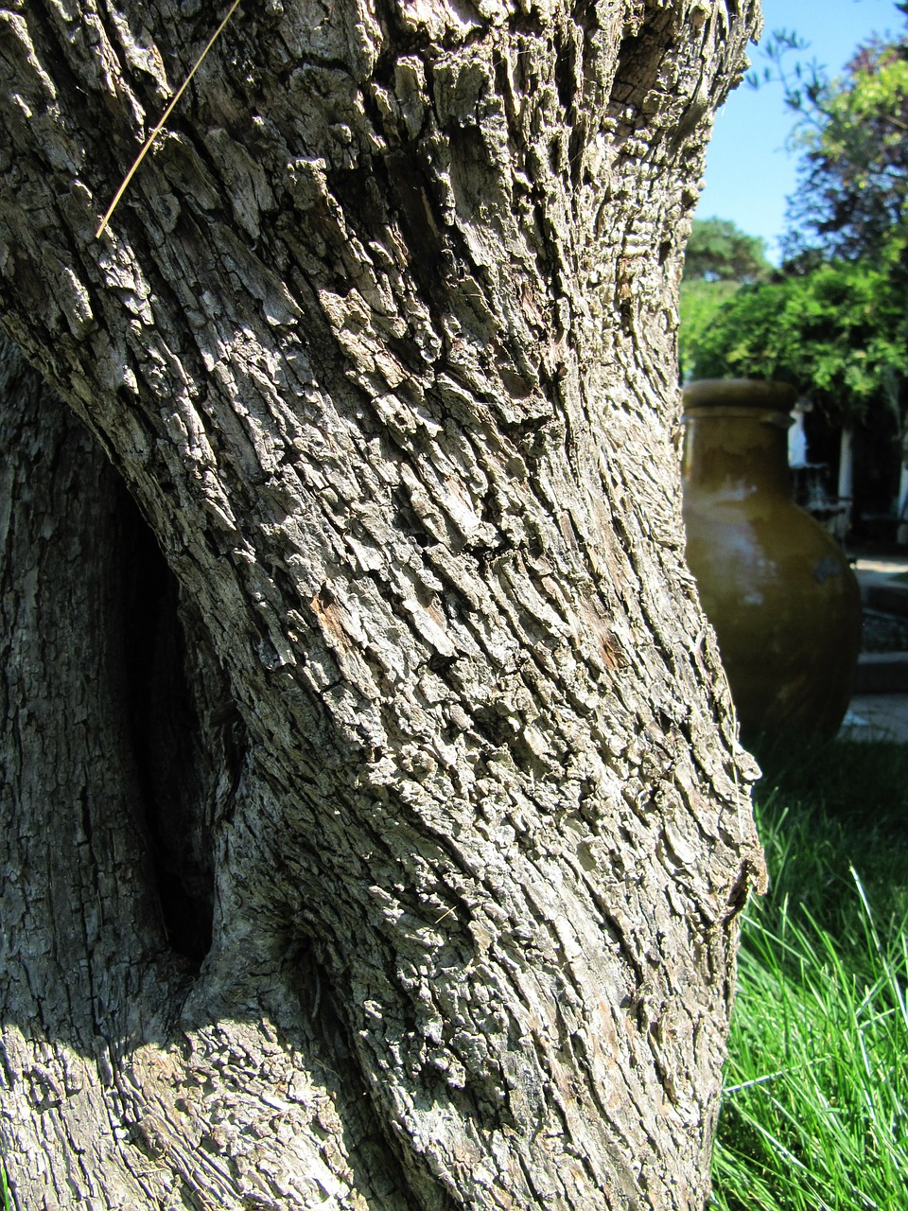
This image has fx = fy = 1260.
From the image, the width of the jar neck is estimated at twenty-five centimetres.
Judging from the image, the brown glazed urn is about eighty-seven centimetres long.
Taking depth into account, the brown glazed urn seen at <764, 565> and the jar rim seen at <740, 394> are forty-one centimetres apart.
